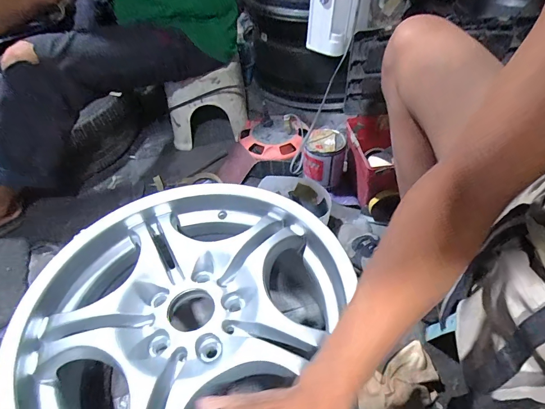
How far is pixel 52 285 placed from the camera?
51.2 centimetres

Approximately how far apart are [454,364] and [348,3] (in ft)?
2.354

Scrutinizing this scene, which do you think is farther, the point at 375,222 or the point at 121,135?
the point at 121,135

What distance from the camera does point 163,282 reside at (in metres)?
0.523

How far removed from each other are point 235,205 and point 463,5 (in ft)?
4.923

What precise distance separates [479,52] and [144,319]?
23.01 inches

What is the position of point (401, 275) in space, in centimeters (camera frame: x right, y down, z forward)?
(11.8, 6.5, 31.4)

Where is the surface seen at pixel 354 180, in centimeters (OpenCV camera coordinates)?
(22.7, -6.6, 94.9)

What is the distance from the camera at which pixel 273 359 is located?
41.5 centimetres

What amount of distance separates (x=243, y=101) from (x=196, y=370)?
742 mm

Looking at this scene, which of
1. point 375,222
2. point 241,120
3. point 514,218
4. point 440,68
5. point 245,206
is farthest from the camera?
point 241,120

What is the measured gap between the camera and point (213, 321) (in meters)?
0.472

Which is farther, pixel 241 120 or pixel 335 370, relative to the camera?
pixel 241 120

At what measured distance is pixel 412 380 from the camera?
1.831 feet

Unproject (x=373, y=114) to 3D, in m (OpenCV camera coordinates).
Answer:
(0.252, -0.222, 0.854)

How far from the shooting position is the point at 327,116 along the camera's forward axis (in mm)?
1124

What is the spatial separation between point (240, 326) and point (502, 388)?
0.995 feet

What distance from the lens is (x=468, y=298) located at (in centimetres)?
40.0

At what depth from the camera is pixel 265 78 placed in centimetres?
120.6

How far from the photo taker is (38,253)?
2.619 ft

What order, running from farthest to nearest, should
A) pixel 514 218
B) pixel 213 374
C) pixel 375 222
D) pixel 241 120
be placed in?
pixel 241 120 > pixel 375 222 > pixel 213 374 > pixel 514 218

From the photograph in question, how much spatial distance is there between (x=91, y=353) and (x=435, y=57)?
1.980ft

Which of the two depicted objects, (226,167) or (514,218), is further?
(226,167)
